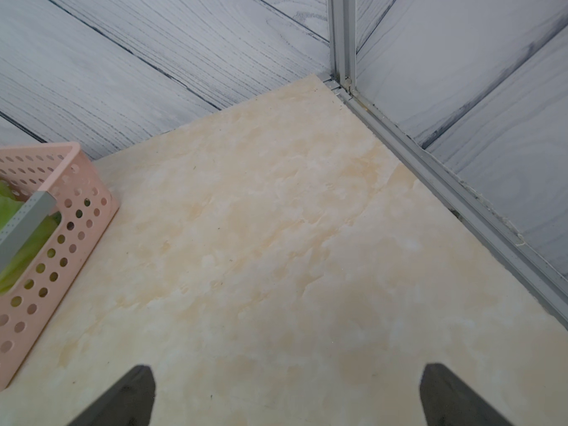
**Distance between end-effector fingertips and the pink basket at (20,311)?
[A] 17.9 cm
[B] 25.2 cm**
B

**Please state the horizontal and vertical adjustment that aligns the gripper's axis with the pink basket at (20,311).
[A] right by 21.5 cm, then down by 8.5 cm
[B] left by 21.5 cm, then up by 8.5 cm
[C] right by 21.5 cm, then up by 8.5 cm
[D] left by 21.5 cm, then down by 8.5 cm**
D

